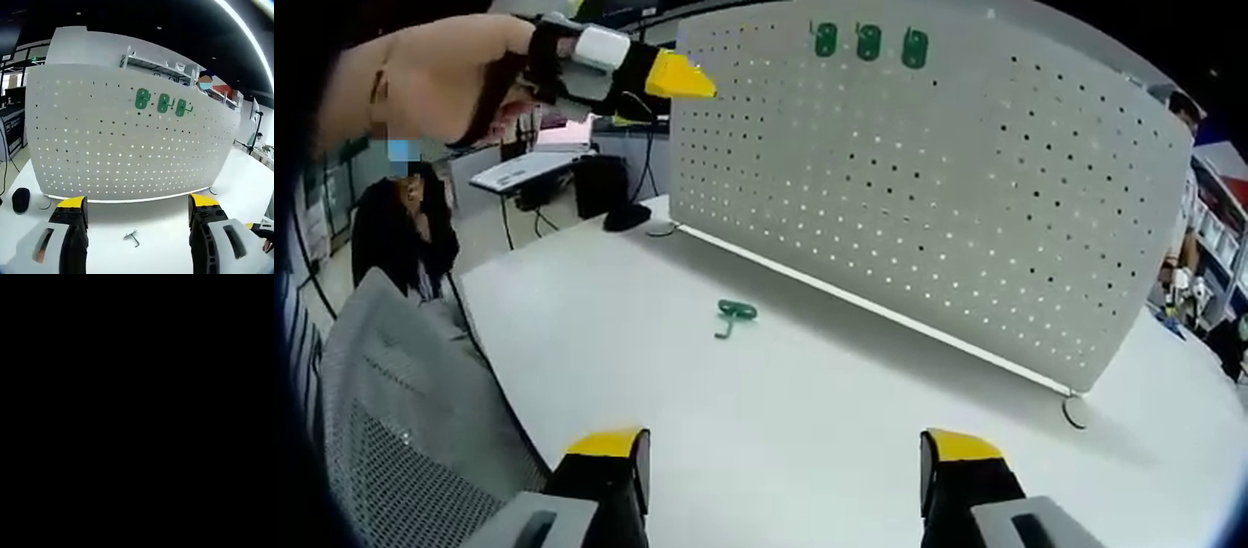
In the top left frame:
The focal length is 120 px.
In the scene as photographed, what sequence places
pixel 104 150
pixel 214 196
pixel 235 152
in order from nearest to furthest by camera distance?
pixel 104 150
pixel 214 196
pixel 235 152

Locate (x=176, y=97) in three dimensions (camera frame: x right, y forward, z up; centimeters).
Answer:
(9.4, 26.5, 9.4)

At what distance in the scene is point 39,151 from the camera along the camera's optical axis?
0.735 ft

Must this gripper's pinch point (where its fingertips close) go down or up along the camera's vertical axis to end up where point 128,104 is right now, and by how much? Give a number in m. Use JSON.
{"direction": "up", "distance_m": 0.121}

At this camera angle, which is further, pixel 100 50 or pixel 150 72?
pixel 150 72

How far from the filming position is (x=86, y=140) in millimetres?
250

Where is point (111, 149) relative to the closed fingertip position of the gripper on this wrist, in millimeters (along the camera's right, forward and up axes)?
(-54, 150, 26)

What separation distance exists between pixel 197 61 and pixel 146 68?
1.626 meters

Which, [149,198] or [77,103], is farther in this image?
[149,198]

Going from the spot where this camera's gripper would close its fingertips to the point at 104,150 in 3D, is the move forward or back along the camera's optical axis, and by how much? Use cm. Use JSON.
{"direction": "forward", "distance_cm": 14.6}

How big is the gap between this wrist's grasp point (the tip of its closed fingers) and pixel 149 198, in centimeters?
29.9

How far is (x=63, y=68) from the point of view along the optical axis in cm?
18.1

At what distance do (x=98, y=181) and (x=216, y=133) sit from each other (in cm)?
40.0

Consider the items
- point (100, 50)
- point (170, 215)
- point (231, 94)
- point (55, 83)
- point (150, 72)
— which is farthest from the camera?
point (231, 94)

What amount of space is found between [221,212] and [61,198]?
1.316ft

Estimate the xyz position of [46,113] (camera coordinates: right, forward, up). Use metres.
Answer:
(-0.192, 0.203, 0.052)

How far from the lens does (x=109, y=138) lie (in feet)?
0.859

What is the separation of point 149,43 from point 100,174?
3159 millimetres

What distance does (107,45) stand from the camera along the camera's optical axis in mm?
2084

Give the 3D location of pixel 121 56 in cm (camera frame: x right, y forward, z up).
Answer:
(-35.2, 228.5, 181.4)

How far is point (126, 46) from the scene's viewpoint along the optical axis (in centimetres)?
220.2

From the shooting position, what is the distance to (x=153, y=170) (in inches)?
12.93

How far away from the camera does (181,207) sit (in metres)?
0.354

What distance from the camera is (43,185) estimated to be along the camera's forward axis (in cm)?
25.7

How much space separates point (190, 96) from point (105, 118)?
0.213 m

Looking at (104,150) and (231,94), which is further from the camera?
(231,94)

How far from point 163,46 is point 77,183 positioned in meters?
3.356
